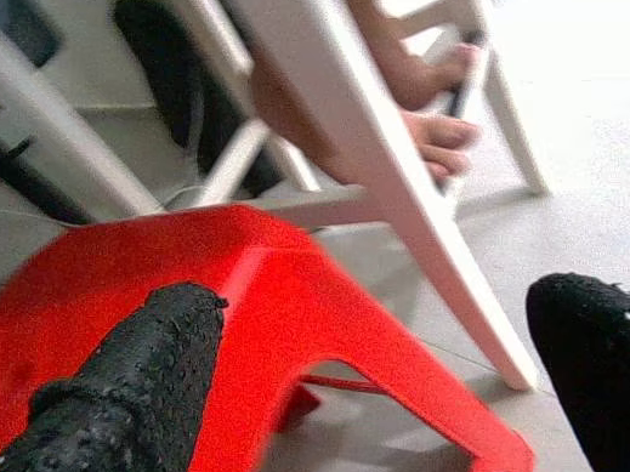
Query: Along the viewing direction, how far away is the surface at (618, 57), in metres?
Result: 0.898 metres
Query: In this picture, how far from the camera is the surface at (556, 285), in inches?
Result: 3.5 inches
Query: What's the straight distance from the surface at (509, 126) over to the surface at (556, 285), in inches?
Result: 26.5 inches
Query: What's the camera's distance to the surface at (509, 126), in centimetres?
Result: 69.9 centimetres
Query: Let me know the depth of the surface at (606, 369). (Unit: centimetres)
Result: 7.1 centimetres
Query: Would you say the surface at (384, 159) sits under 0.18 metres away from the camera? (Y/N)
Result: N
